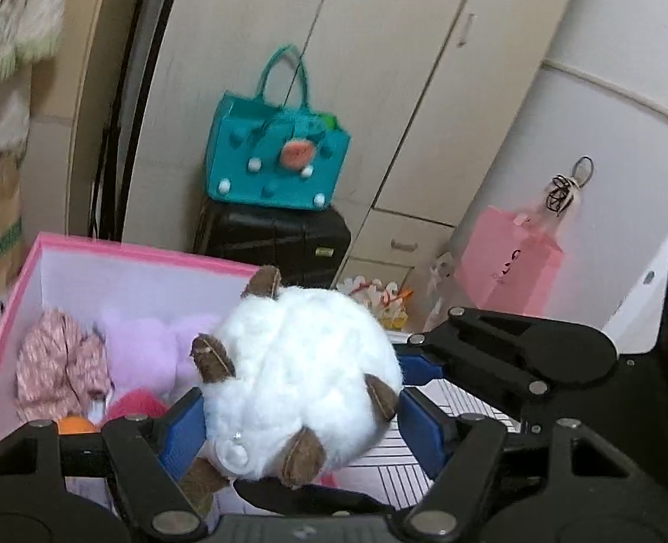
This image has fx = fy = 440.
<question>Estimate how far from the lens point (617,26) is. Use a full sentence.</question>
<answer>Point (617,26) lies at roughly 889 mm from the camera.</answer>
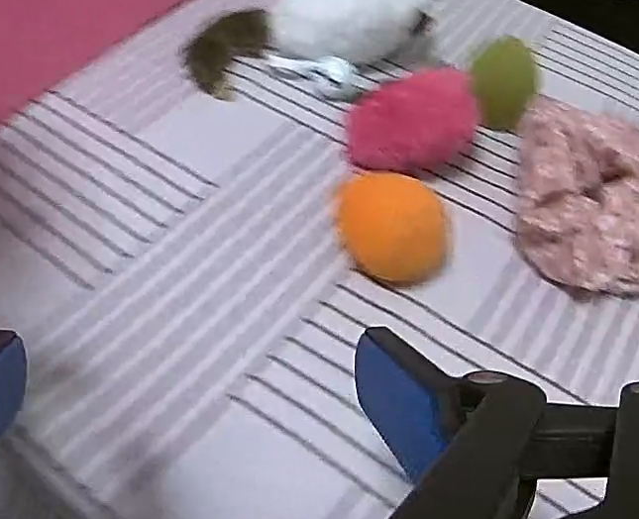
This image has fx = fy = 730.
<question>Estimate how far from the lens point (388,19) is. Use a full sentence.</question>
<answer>Point (388,19) lies at roughly 349 mm from the camera.</answer>
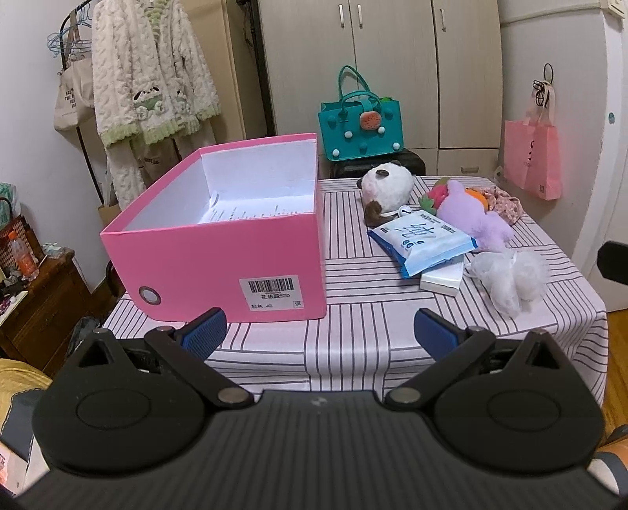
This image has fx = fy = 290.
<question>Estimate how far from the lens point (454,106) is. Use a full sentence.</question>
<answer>Point (454,106) lies at roughly 1069 mm from the camera.</answer>
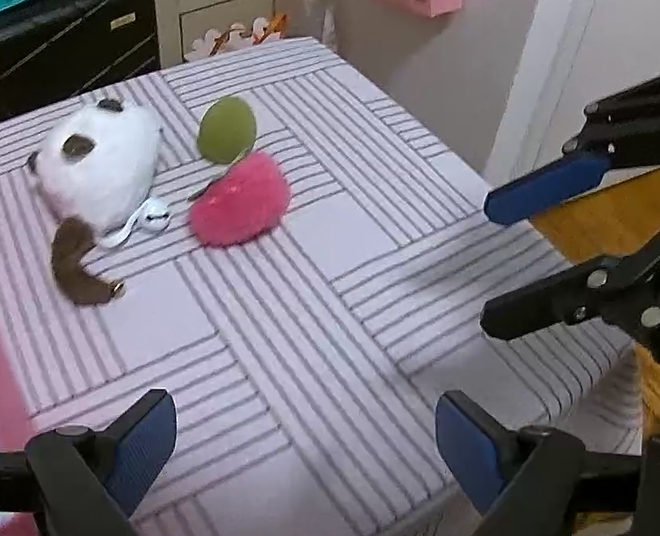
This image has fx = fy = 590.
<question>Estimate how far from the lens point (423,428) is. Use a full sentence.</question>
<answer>Point (423,428) lies at roughly 291 mm from the camera.</answer>
